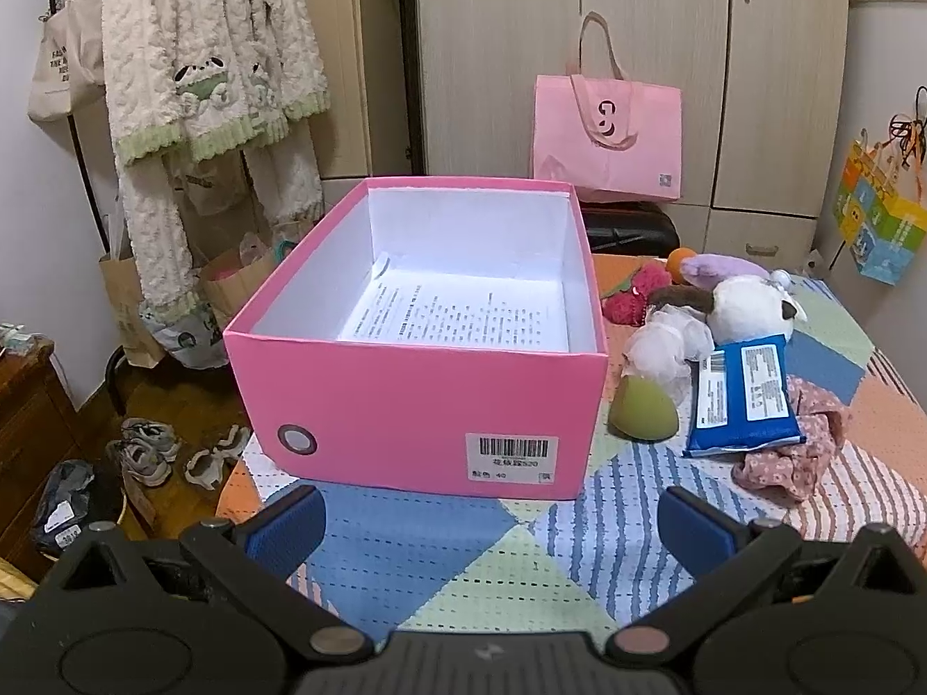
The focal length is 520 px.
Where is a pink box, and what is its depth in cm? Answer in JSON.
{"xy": [347, 346], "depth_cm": 24.7}
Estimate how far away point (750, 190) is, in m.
1.129
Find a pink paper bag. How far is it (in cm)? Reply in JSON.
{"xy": [609, 136], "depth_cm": 96.9}
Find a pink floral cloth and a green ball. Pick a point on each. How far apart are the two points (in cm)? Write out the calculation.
Pink floral cloth: at (794, 468), depth ≈ 28.5 cm
Green ball: at (644, 412), depth ≈ 33.5 cm
Difference in the image plane ≈ 9.8 cm
Depth difference = 33.5 - 28.5 = 5.0 cm
Straight-line distance = √(difference in the image plane² + depth difference²) = √(9.8² + 5.0²) = 11.0 cm
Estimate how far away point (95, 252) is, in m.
1.145
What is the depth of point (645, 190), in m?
0.988
